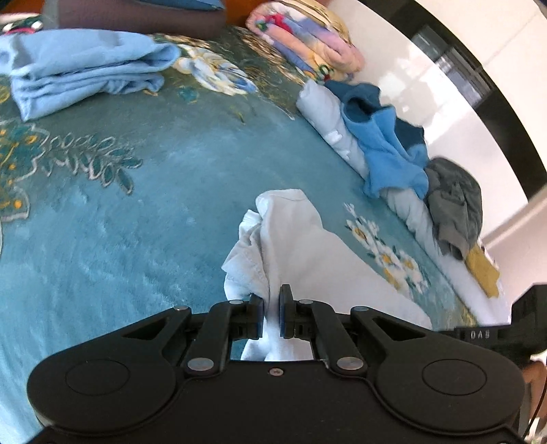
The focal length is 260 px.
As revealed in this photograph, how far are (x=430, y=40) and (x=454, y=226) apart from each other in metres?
4.000

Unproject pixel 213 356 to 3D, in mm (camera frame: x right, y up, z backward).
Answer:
(-18, -35, -62)

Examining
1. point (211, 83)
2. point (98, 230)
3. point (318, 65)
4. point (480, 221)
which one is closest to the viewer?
point (98, 230)

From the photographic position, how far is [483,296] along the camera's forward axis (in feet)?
1.717

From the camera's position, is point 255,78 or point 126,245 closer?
point 126,245

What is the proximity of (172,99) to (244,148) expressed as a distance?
12.4 cm

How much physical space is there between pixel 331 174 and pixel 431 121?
1491 mm

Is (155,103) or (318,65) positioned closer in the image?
(155,103)

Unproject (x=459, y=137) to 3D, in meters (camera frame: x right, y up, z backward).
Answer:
(1.256, 0.627, -1.350)

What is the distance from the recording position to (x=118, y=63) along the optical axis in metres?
0.203

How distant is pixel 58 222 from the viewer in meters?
0.130

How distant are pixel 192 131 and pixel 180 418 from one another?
29.6 cm

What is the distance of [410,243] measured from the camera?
0.485 metres

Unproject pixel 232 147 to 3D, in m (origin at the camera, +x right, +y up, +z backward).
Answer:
(-0.056, 0.102, -0.308)

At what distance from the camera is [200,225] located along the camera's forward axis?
0.694 ft

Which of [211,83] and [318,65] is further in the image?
[318,65]

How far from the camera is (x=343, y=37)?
3.032 ft

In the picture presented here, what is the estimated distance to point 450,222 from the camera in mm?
447

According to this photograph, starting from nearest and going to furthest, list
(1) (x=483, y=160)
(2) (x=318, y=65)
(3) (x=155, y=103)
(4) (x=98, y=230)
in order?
(4) (x=98, y=230) < (3) (x=155, y=103) < (2) (x=318, y=65) < (1) (x=483, y=160)

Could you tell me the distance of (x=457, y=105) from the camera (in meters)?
1.259

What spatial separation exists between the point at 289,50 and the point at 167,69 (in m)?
0.663

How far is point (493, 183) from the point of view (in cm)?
135.6

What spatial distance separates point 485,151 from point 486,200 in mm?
375
